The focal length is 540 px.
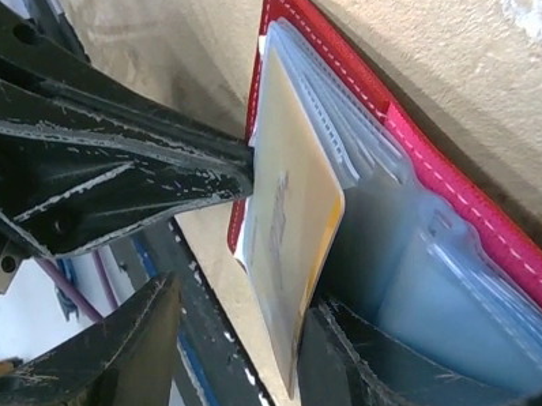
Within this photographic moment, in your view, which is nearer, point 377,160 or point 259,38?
point 377,160

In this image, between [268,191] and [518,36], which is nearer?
[518,36]

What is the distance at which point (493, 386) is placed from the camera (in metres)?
0.085

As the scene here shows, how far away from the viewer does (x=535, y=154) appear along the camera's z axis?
0.294ft

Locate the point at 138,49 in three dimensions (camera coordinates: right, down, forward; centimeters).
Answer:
(-6.3, -7.3, 25.3)

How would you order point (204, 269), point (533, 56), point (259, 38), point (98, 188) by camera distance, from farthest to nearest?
point (204, 269) → point (98, 188) → point (259, 38) → point (533, 56)

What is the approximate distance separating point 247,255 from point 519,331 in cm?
11.1

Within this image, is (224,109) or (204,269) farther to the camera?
(204,269)

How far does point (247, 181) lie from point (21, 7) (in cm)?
45.3

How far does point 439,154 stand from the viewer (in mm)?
101

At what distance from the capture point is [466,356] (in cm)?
9.0

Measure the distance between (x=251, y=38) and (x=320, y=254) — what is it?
0.077 meters

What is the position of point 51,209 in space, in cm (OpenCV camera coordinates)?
(-7.6, 0.2, 18.0)

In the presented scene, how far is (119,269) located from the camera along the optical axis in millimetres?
391

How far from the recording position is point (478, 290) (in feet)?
0.285

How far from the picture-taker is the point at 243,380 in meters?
0.232

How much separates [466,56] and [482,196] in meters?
0.025

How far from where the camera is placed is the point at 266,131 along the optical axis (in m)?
0.142

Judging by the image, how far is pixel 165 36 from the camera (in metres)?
0.218

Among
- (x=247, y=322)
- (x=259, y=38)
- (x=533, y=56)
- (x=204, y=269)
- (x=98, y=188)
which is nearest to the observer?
(x=533, y=56)

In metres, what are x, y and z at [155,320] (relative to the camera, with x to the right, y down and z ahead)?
(-0.023, 0.024, 0.106)

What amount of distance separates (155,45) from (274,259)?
0.129 metres

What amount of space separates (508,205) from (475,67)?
25mm
